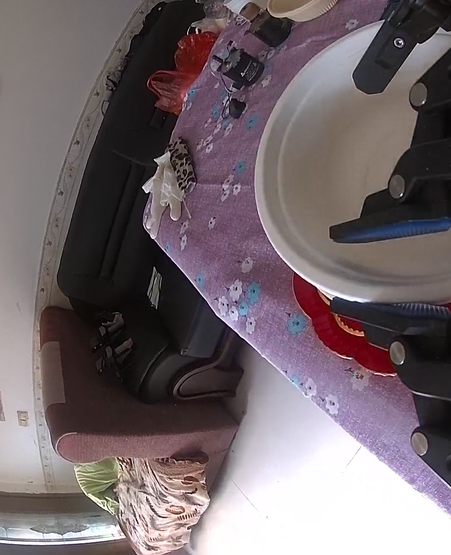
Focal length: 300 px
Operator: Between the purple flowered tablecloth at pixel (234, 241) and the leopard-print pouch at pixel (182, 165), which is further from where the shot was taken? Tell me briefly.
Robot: Looks like the leopard-print pouch.
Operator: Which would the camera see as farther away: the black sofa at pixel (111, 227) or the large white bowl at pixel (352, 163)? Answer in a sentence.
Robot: The black sofa lies farther out.
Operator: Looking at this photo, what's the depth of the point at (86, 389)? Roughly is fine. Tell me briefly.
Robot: Looks like 1144 mm.
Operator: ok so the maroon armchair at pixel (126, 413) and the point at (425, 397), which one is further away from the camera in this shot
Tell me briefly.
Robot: Probably the maroon armchair at pixel (126, 413).
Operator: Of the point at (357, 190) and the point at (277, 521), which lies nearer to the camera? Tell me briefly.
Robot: The point at (357, 190), it seems.
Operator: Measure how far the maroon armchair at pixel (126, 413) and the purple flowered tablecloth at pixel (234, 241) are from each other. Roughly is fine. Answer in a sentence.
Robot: I'd say 1054 mm.
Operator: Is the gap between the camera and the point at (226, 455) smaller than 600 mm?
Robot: no
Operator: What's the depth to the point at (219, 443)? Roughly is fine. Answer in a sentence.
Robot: The camera is 1369 mm from the point at (219, 443).
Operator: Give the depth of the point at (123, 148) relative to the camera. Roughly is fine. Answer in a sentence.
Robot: I'd estimate 1361 mm.
